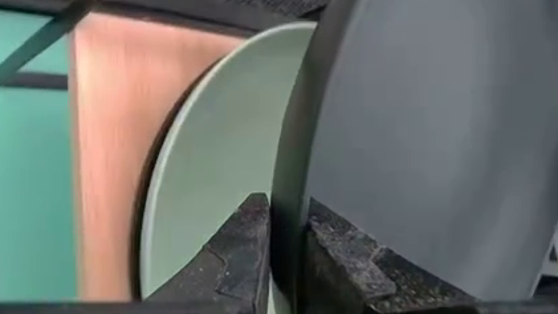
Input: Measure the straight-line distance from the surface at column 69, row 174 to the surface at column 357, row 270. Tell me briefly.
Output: It comes to 27.7 cm.
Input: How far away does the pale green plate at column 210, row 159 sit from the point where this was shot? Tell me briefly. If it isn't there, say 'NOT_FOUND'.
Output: Around 19.8 cm.
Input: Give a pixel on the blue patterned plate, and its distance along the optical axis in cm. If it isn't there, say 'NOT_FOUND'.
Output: NOT_FOUND
